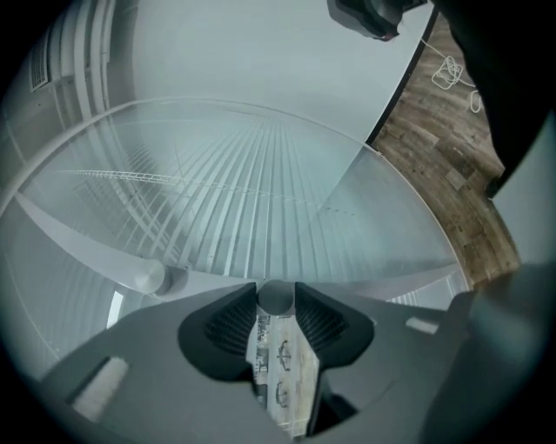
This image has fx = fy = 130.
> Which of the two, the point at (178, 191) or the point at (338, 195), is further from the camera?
The point at (338, 195)
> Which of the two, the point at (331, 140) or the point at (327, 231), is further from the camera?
The point at (331, 140)
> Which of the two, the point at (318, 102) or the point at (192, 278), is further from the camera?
The point at (318, 102)
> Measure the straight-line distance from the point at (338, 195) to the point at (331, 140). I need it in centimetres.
Approx. 48.5 centimetres
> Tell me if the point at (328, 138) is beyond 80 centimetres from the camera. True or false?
False
